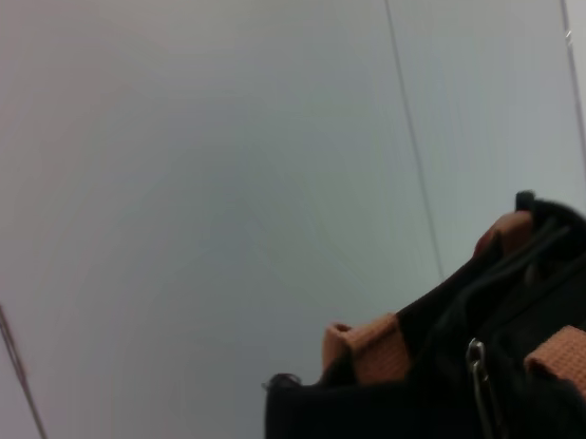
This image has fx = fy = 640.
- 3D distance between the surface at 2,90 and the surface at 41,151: 1.4 inches
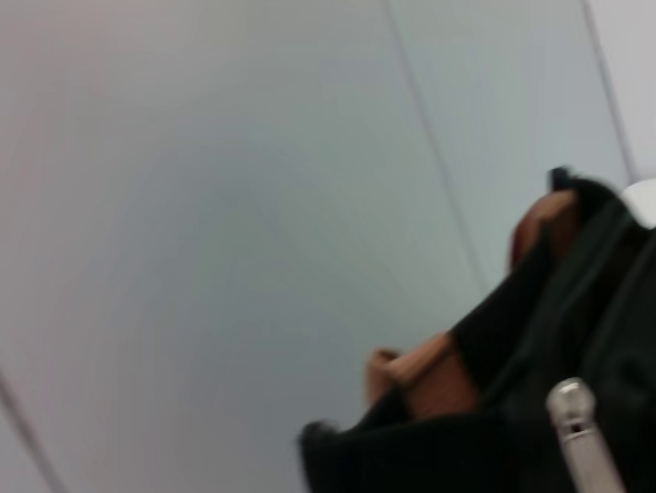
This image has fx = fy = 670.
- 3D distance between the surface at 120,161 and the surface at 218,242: 2.8 inches
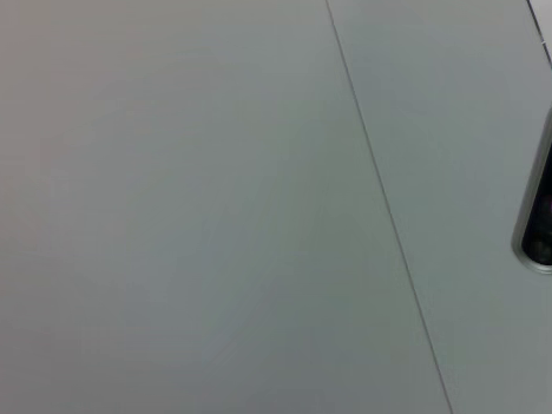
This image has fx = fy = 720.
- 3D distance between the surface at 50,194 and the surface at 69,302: 2.4 inches
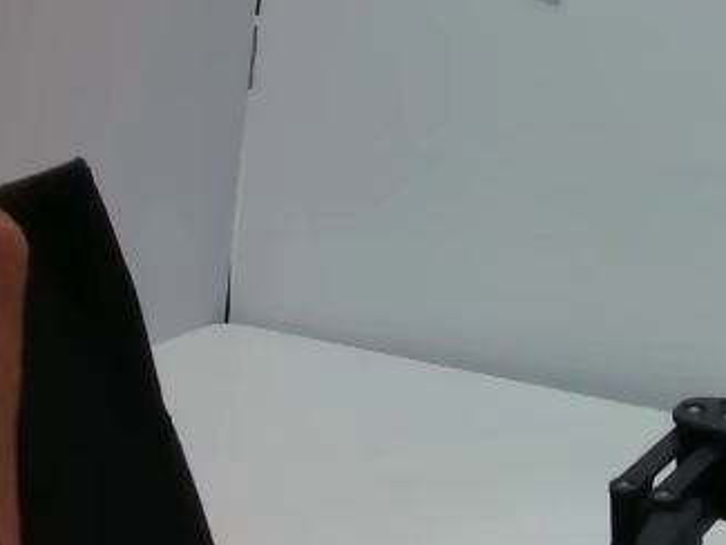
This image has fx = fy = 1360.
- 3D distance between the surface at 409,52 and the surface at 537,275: 7.5 inches
